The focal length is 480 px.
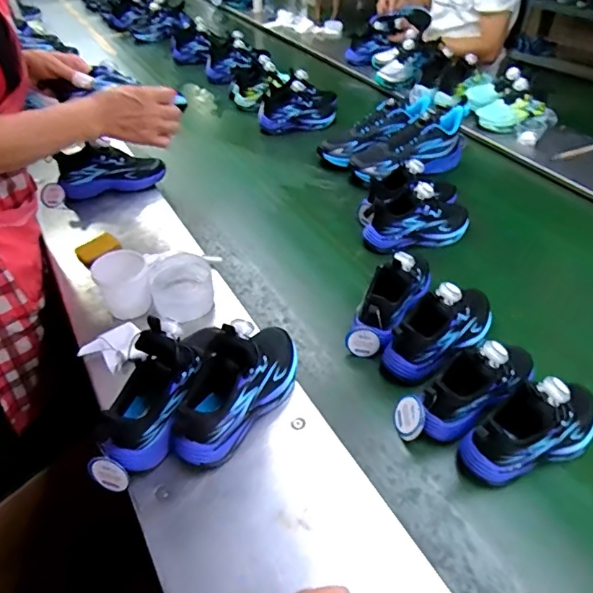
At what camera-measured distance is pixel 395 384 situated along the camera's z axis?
2.233 feet

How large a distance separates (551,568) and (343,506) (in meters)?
0.222

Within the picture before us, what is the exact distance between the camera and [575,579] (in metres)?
0.488

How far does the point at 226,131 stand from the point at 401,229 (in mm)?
633

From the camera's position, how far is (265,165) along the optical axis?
43.33 inches

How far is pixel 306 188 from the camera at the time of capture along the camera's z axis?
103.9cm

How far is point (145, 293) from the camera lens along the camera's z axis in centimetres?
71.4

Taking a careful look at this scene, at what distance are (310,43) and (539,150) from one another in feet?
3.674

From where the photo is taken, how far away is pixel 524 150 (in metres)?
1.162

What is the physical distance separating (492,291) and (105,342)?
61.6cm

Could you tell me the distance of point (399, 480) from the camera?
1.846 ft

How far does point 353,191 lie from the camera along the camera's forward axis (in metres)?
1.037

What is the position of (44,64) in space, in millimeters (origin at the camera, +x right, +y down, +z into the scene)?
(-369, -340, 697)

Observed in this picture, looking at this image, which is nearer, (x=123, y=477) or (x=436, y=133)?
(x=123, y=477)

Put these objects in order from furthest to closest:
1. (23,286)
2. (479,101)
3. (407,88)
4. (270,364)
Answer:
(407,88), (479,101), (23,286), (270,364)

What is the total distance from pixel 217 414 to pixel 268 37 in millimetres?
1921

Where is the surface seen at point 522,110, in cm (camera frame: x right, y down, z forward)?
(56.7, -46.6, 119.4)

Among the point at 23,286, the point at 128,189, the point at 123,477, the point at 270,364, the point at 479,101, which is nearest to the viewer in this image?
the point at 123,477

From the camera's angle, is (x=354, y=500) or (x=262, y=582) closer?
(x=262, y=582)

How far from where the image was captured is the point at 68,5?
7.359 ft

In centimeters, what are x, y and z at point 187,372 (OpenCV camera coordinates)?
(-12.7, 8.9, 55.4)

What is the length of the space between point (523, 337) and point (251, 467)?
46.2 cm

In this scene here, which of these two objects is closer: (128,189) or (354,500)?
(354,500)
